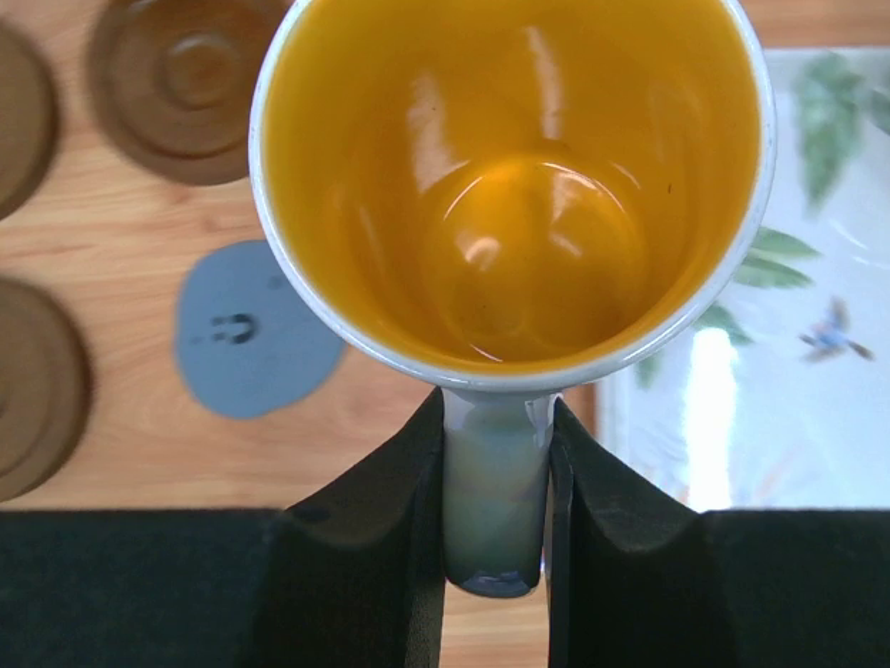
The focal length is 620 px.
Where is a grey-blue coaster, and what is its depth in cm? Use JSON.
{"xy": [258, 350], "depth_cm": 29.2}
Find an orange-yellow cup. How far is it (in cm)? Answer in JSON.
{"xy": [511, 133], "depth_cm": 13.8}
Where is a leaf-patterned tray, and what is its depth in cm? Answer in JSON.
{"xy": [880, 381], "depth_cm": 28.2}
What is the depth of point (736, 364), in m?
0.285
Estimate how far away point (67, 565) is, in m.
0.032
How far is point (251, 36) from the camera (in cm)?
29.5
